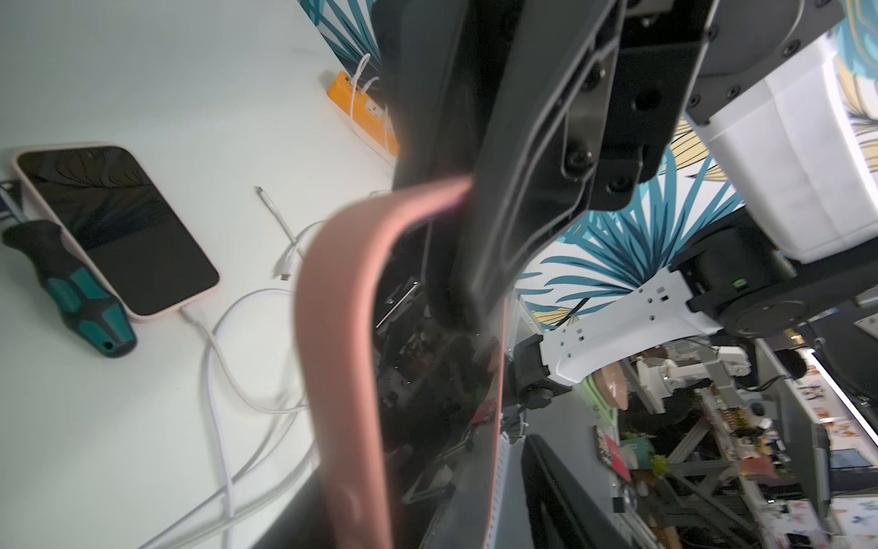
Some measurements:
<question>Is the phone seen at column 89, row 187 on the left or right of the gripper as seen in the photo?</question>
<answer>The answer is left.</answer>
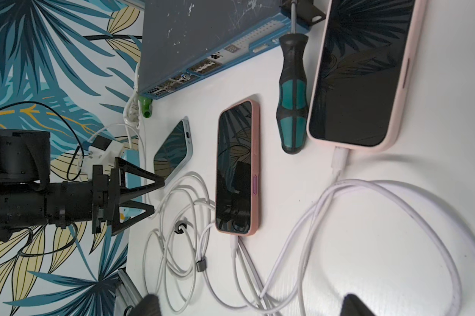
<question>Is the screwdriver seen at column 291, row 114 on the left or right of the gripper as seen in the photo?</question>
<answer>The answer is right.</answer>
